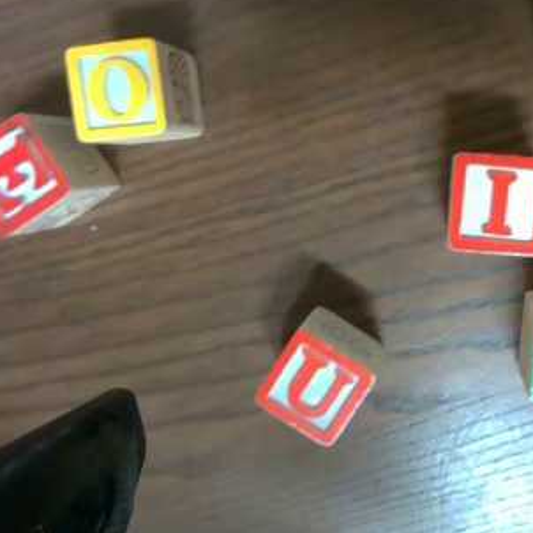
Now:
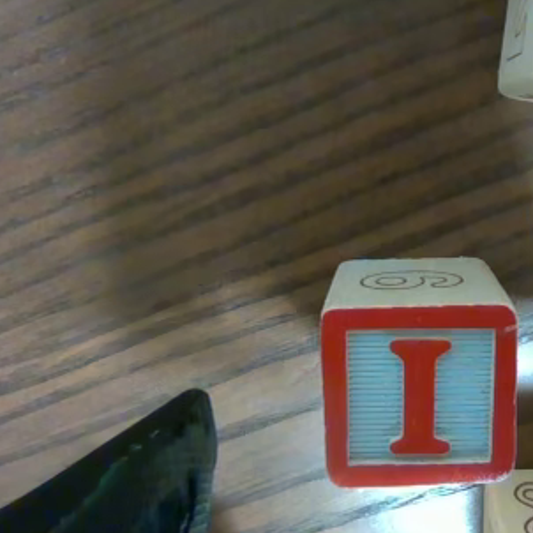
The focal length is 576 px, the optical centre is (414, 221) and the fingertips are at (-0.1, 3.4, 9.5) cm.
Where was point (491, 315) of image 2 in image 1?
out of view
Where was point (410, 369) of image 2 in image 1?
[496, 188]
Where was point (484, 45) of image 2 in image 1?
out of view
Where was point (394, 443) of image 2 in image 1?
[484, 226]
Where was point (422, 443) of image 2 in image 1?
[498, 228]
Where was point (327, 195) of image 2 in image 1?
[453, 115]
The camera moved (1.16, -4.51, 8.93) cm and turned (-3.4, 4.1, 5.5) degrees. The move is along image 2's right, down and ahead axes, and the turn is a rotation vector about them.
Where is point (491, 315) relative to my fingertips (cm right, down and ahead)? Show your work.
In image 1: out of view, so can't triangulate
Depth by eye ≈ 8.6 cm
Right of the camera = (x - centre x) · depth / focal length = (491 - 414) · 8.6 / 576 = 1.1 cm
Down from the camera = (y - centre y) · depth / focal length = (315 - 221) · 8.6 / 576 = 1.4 cm
From the fingertips = (right, down, depth) - fingertips = (1.1, 1.4, 8.6) - (-0.1, 3.4, 9.5) = (1.2, -2.0, -0.9) cm
Between the fingers? no
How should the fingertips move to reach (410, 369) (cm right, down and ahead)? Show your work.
In image 1: (496, 188)
Lens distortion: small
Without the rotation = (496, 188) rotated by (3.4, -4.1, -5.5) degrees = (450, 148)
Shift in y = 148 - 369 = -221 px
Pixels from centre = 148 - 221 = -73 px
Depth = (focal length · move down - pixels from centre · move ahead) / shift = (576 · (-4.51) - (-73) · 8.93) / (-221) = (-2597.76 - (-651.89)) / (-221) = -1945.87 / (-221) = 8.8 cm
Right of the camera = (x - centre x) · depth / focal length = (410 - 414) · 8.8 / 576 = -0.1 cm
Down from the camera = (y - centre y) · depth / focal length = (369 - 221) · 8.8 / 576 = 2.3 cm
From the fingertips = (right, down, depth) - fingertips = (-0.1, 2.3, 8.8) - (-0.1, 3.4, 9.5) = (0.0, -1.1, -0.7) cm
Between the fingers? maybe
